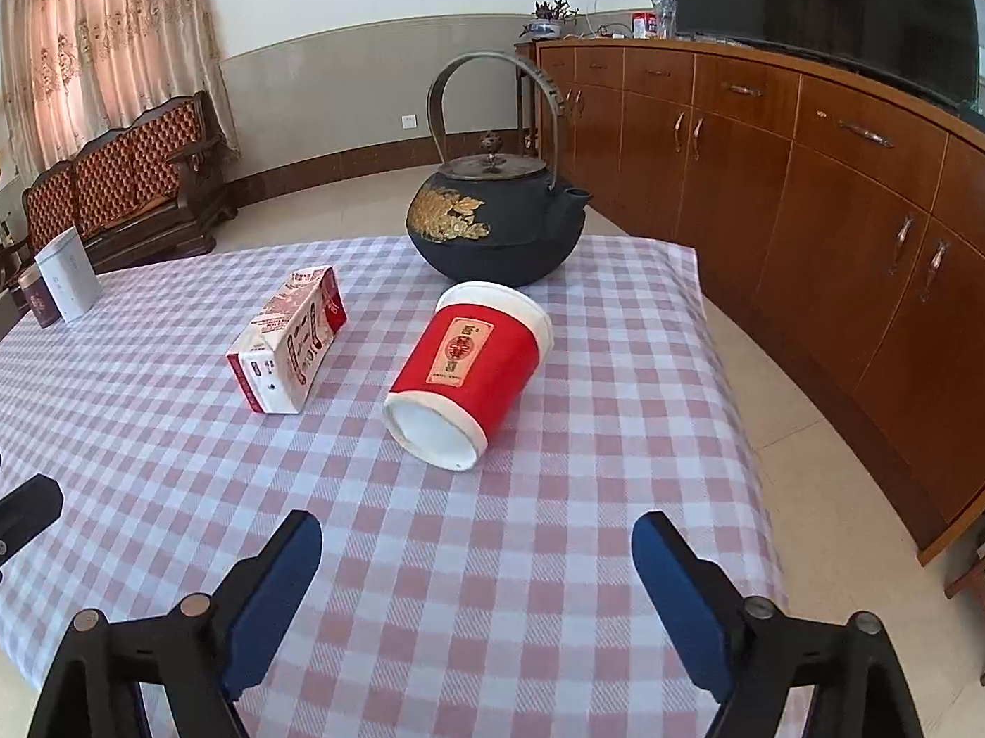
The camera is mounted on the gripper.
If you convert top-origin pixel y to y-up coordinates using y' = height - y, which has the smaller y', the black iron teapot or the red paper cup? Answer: The red paper cup.
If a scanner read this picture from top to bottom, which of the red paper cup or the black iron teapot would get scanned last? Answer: The red paper cup.
